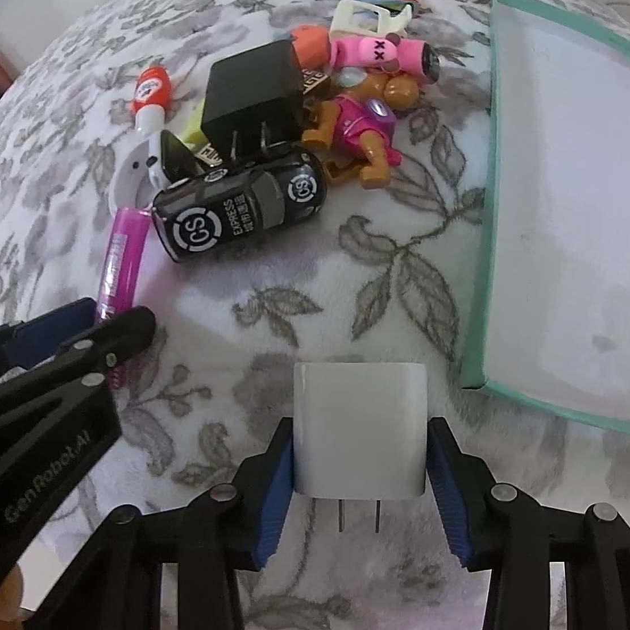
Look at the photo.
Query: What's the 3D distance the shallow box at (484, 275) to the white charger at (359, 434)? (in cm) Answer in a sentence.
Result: The white charger at (359, 434) lies at a distance from the shallow box at (484, 275) of about 6.5cm.
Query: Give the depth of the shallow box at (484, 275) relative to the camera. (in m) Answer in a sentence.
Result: The distance from the camera to the shallow box at (484, 275) is 0.111m.
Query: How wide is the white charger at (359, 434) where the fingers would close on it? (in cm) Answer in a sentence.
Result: To fit around the white charger at (359, 434), the fingers should spread 4.0cm.
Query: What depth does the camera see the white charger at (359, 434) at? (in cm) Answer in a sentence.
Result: The range from the camera to the white charger at (359, 434) is 9.9cm.
